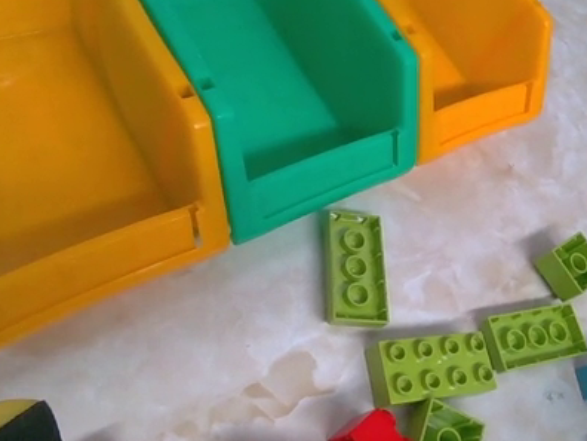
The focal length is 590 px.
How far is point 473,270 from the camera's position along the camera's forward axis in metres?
0.35

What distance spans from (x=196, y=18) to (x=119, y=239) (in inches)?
7.20

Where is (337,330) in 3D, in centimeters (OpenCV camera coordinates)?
(2.4, 5.9, 31.2)

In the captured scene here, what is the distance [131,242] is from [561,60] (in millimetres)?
394

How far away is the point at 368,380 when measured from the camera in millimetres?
304

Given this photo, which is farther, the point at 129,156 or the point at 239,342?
the point at 129,156

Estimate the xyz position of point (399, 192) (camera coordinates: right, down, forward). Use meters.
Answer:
(0.067, -0.018, 0.363)

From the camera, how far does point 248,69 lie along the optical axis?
0.37 m

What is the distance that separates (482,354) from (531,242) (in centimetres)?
10.6

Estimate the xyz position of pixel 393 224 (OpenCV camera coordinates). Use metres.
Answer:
(0.061, 0.003, 0.352)

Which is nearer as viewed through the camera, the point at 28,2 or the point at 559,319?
the point at 28,2

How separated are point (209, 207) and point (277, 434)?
0.370 feet

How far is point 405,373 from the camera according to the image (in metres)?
0.29

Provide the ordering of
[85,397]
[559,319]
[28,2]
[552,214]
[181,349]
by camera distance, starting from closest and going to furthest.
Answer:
[85,397], [181,349], [28,2], [559,319], [552,214]

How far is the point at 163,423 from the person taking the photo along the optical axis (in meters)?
0.27

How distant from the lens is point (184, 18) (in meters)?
0.37

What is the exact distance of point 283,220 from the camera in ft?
0.96

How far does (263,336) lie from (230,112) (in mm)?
115

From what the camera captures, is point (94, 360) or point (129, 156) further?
point (129, 156)

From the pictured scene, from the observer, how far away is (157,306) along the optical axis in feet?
0.95

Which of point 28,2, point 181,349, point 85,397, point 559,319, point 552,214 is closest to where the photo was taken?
point 85,397

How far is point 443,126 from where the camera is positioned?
1.121ft

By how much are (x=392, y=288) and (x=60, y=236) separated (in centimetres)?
17.7
